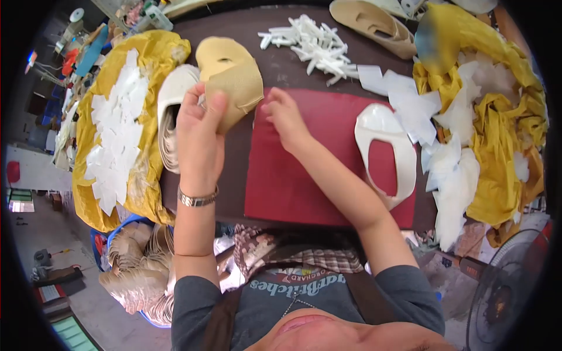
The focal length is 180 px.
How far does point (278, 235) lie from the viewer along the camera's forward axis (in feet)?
1.51

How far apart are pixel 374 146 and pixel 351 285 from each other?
0.29m

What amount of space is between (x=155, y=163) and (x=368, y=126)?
0.53 m

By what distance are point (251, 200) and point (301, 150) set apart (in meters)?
0.17

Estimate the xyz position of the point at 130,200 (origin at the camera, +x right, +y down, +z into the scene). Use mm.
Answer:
(-439, 79, 382)

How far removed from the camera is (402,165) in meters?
0.34

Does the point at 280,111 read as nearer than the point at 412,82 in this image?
Yes

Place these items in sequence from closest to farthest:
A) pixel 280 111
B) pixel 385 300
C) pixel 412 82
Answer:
1. pixel 385 300
2. pixel 280 111
3. pixel 412 82

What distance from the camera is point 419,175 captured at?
1.213ft

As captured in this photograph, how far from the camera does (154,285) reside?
1.194ft

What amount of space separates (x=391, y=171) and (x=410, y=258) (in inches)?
8.27

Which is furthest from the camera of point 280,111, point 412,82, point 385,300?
point 412,82

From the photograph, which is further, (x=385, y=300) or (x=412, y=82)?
(x=412, y=82)

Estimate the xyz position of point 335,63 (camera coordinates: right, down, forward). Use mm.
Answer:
(126, -256, 352)

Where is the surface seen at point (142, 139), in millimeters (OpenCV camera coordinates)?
(-383, -94, 381)

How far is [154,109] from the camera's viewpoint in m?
0.40

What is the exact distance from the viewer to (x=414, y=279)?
0.535 ft

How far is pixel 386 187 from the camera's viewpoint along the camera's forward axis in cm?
35.5

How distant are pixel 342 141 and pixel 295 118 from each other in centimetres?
14.2

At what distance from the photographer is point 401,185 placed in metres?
0.34

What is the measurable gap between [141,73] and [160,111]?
0.22 m

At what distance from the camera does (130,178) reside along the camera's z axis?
1.176 feet
